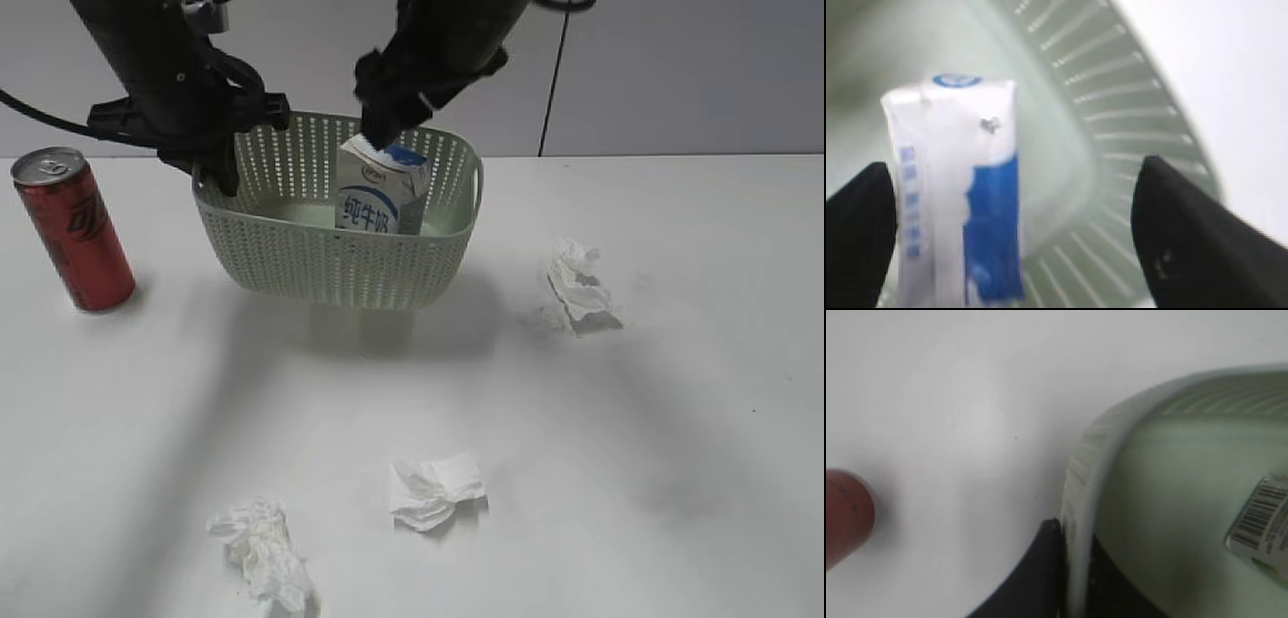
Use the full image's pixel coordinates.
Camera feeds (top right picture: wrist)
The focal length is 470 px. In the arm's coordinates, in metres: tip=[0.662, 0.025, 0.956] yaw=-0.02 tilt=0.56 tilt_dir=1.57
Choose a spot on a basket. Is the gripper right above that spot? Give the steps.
Basket: at (1115, 109)
Going straight down, the gripper lands at: (1016, 178)
Offset right in the picture: about 0.059 m
Offset up in the picture: about 0.039 m
Picture right, in the arm's axes = (cos(yaw), sin(yaw)) = (cos(-0.02), sin(-0.02)) = (1.000, -0.020)
Picture up, in the arm's axes = (-sin(yaw), cos(yaw)) = (0.020, 1.000)
Move = offset right * picture right + offset up * picture up = 0.059 * (1.000, -0.020) + 0.039 * (0.020, 1.000) = (0.060, 0.038) m
Target = tip + move = (0.662, 0.025) + (0.060, 0.038) = (0.722, 0.063) m
Length of the move = sqrt(0.060^2 + 0.038^2) = 0.071 m
Lined up (within 0.02 m)? 0.071 >= 0.02, so no
